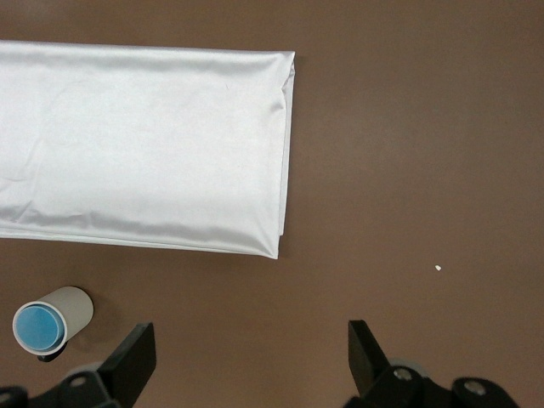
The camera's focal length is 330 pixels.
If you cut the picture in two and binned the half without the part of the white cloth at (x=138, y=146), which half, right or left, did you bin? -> Right
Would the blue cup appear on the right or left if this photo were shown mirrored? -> Right
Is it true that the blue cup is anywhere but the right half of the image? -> Yes
